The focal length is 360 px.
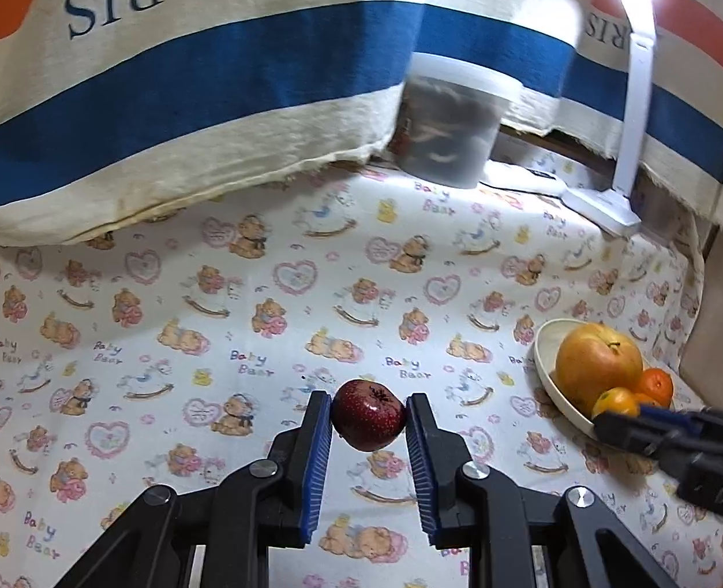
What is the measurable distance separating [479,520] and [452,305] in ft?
0.91

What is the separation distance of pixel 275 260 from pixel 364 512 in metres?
0.20

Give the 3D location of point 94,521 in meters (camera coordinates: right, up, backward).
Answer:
(-0.158, -0.130, -0.130)

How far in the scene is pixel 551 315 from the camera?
36.4 cm

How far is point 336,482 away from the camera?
198 mm

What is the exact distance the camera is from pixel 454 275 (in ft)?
1.03

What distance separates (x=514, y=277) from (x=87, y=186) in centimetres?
36.6

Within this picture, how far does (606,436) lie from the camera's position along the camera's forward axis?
0.14 meters

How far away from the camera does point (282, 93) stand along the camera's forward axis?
0.18 metres

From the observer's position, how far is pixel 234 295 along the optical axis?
28.4cm

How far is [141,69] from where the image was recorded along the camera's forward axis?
151mm

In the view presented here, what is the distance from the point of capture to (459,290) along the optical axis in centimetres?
32.5

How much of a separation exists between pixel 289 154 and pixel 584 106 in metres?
0.39

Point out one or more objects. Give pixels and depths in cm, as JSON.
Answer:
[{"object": "bear-print tablecloth", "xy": [193, 329], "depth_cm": 28.0}, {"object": "small dark red fruit", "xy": [367, 413], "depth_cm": 11.0}, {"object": "striped cloth", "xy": [164, 69], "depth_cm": 15.6}]

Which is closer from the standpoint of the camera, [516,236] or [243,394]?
[243,394]

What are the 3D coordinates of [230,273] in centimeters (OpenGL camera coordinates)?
(-10.7, 1.7, -27.6)

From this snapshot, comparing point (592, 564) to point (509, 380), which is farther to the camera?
point (509, 380)

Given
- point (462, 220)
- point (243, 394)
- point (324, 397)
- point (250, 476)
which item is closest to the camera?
point (250, 476)
